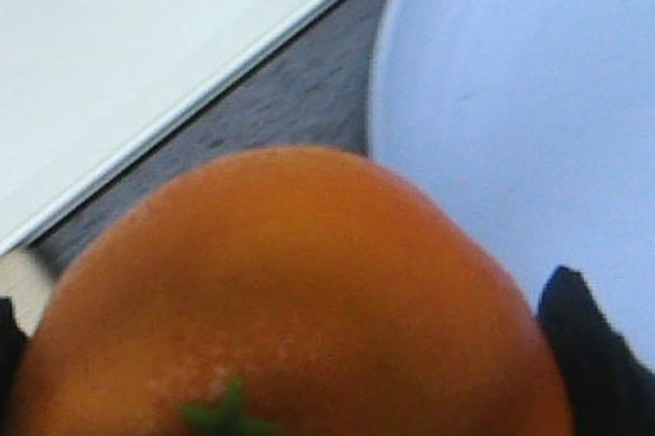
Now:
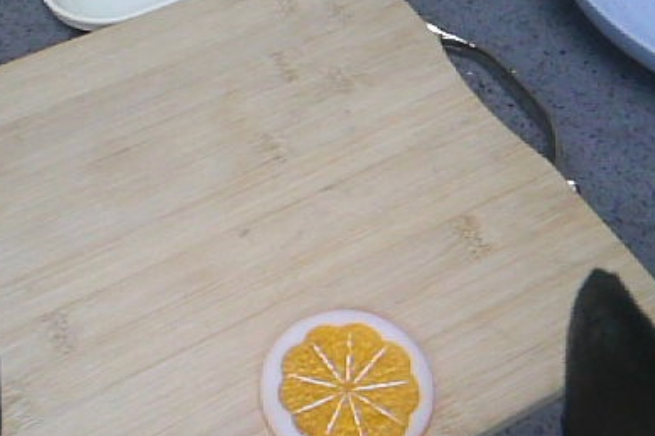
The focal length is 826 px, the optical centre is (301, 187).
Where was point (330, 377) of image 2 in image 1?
out of view
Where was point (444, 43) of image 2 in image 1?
out of view
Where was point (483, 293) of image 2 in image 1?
out of view
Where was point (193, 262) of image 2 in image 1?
out of view
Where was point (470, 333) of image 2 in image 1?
out of view
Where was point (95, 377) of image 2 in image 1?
out of view
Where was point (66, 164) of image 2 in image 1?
out of view
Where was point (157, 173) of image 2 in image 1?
out of view
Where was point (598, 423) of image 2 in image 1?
on the gripper
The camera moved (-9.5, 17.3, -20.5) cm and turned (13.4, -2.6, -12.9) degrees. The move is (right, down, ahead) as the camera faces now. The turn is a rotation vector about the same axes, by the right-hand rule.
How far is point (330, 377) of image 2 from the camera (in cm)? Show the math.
Match in image 1: out of view, so can't triangulate
Depth by eye ≈ 28.0 cm
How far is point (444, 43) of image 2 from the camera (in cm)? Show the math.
Match in image 1: out of view, so can't triangulate
Depth by eye ≈ 38.7 cm
